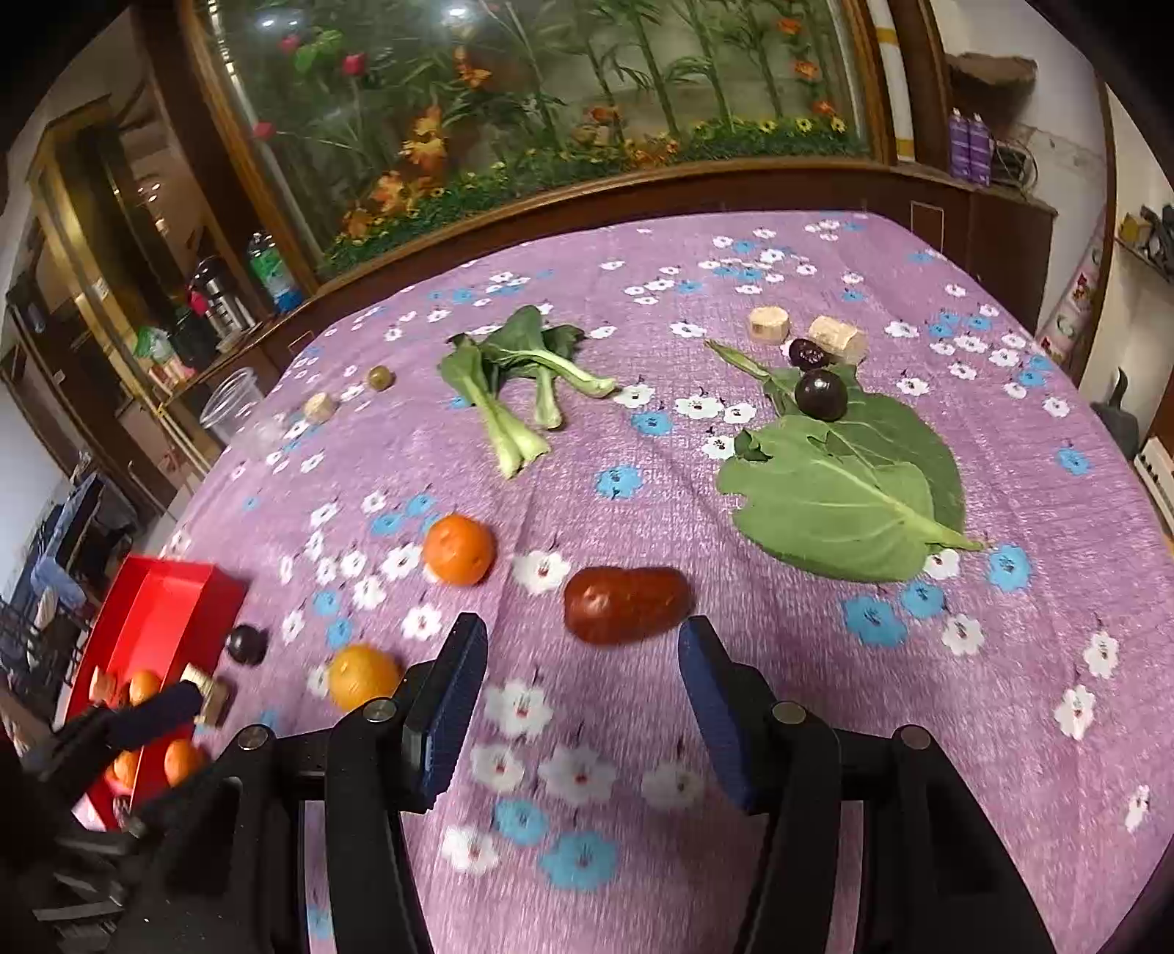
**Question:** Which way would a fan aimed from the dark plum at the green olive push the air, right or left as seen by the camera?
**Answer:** Left.

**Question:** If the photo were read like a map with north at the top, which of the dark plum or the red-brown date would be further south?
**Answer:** The red-brown date.

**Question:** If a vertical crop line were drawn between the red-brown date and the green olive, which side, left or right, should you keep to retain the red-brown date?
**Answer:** Right.

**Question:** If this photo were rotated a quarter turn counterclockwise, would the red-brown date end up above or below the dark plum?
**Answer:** Below.

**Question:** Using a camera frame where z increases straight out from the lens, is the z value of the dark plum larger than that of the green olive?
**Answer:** No.

